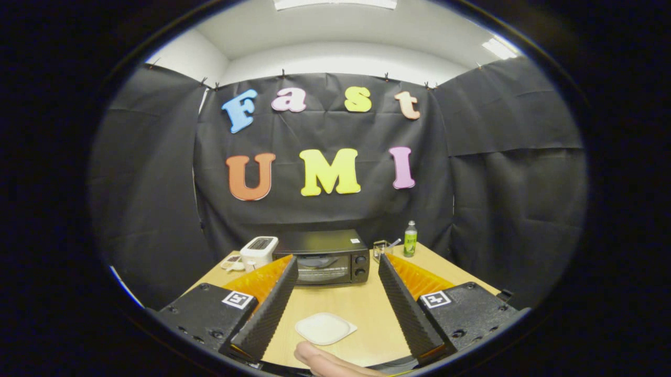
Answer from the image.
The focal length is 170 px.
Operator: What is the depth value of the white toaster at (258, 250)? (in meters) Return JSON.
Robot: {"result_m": 0.561}
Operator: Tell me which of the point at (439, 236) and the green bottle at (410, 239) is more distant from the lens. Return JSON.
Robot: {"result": "point at (439, 236)"}
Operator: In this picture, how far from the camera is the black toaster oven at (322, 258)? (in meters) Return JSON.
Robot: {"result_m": 0.517}
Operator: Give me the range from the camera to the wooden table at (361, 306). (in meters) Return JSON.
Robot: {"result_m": 0.422}
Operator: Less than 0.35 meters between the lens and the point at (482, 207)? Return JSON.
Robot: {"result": false}
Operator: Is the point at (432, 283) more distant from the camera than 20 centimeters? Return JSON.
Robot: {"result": false}
